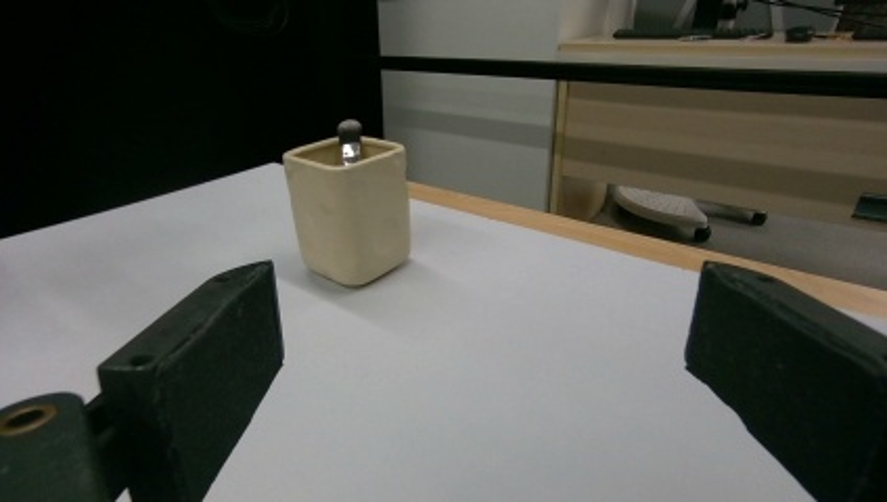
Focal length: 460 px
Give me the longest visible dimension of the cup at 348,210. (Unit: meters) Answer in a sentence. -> The estimated length of the cup at 348,210 is 0.138 meters.
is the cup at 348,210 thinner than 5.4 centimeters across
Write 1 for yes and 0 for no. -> 0
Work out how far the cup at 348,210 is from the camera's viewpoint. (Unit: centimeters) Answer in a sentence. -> The camera is separated from the cup at 348,210 by 34.1 centimeters.
